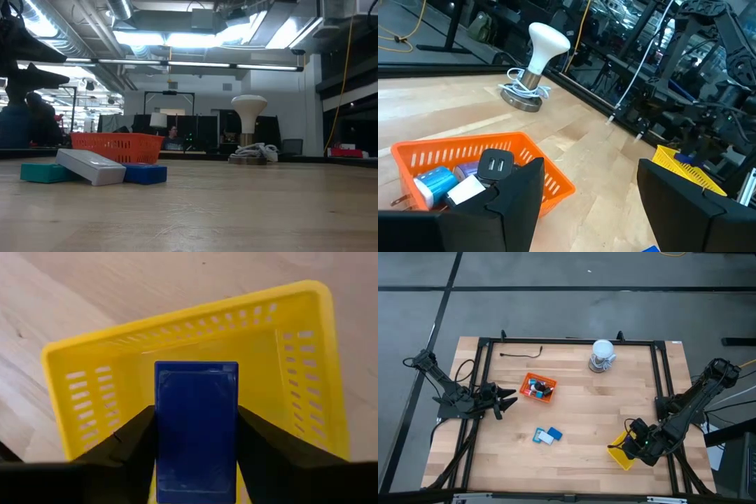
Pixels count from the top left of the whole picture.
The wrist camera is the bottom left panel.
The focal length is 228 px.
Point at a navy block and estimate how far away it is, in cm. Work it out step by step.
Pixel: (196, 426)
Opposite edges: (157, 432), (236, 432)
Size in the image = 236 - 157 = 79 px
True size ~ 3.1 cm
Distance = focal length * true size / size in the image = 228 * 3.1 / 79 = 8.9 cm
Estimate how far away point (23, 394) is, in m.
0.226
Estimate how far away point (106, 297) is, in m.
0.180
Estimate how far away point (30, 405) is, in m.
0.225
